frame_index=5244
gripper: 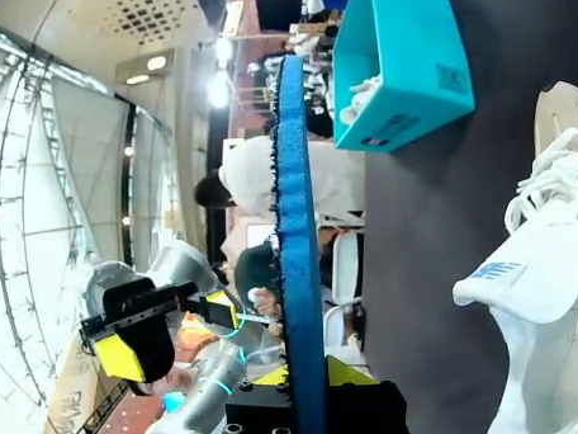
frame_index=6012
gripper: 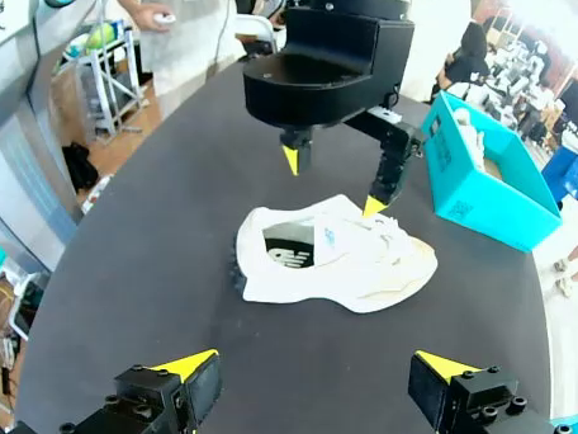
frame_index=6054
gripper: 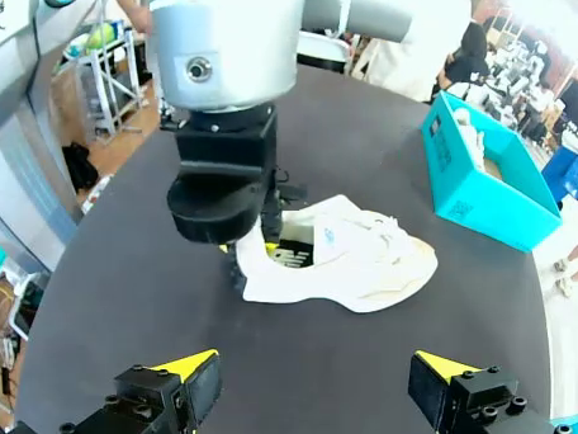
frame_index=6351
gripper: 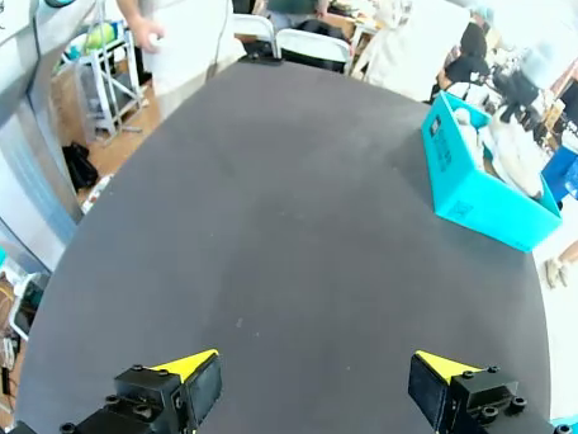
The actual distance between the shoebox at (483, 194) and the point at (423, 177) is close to 0.17m.
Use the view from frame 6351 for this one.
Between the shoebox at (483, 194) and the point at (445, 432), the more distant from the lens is the shoebox at (483, 194).
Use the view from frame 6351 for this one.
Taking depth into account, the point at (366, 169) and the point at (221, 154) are 0.30m apart.
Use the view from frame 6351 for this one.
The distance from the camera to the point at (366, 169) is 0.53m.
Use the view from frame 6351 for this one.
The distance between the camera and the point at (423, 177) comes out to 0.55m.
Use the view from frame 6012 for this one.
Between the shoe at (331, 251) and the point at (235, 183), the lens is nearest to the shoe at (331, 251).
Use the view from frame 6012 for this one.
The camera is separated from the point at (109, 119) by 1.62m.
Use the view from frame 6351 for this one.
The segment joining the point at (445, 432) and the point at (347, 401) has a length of 0.26m.
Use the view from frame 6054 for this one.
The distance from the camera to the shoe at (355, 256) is 0.30m.
